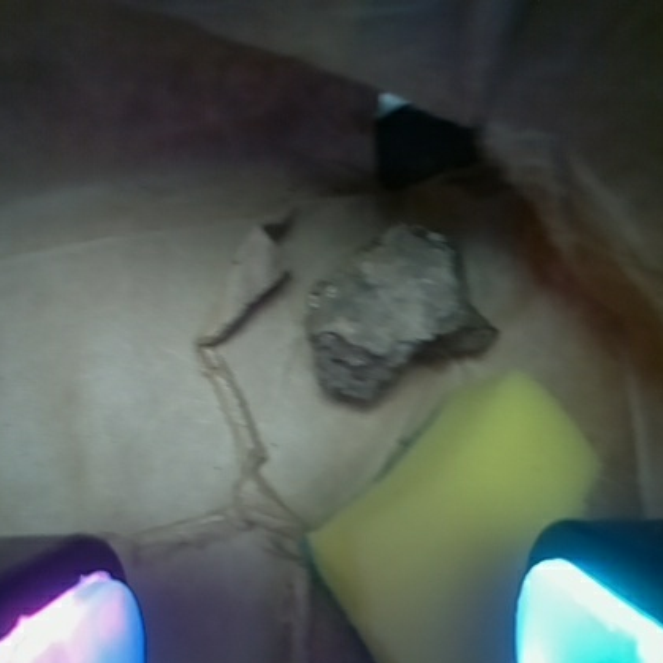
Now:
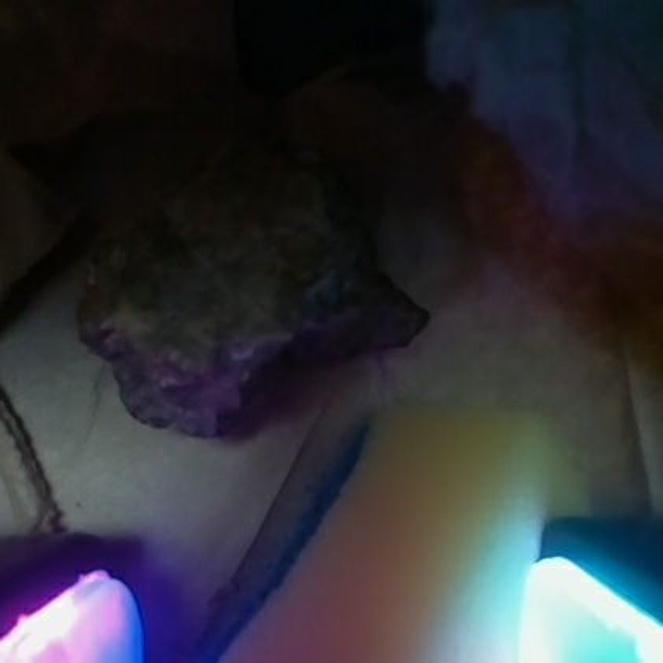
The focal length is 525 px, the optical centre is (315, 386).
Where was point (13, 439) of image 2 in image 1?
[237, 400]
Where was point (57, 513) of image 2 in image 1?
[261, 448]
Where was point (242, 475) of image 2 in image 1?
[375, 432]
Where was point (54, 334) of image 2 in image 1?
[262, 337]
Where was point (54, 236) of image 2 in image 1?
[273, 277]
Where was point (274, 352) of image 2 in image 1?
[420, 347]
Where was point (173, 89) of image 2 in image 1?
[334, 184]
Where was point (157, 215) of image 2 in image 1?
[355, 270]
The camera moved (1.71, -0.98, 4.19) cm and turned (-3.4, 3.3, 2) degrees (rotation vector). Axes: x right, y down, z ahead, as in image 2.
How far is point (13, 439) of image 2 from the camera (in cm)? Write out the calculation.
Match in image 1: (237, 400)
Lens distortion: too large to triangulate
Depth by eye ≈ 6.8 cm
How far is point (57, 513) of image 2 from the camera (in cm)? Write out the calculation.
Match in image 1: (261, 448)
Lens distortion: small
Without the rotation = (261, 448) rotated by (3.4, -3.3, -2) degrees = (232, 419)
Shift in x = 232 − 57 = 175 px
Pixels from centre = 232 − 315 = -83 px
Depth = (focal length × move right − pixels from centre × move ahead) ÷ shift = (525 × 1.71 − (-83) × 4.19) ÷ 175 = (897.75 − (-347.77)) ÷ 175 = 1245.52 ÷ 175 = 7.1 cm
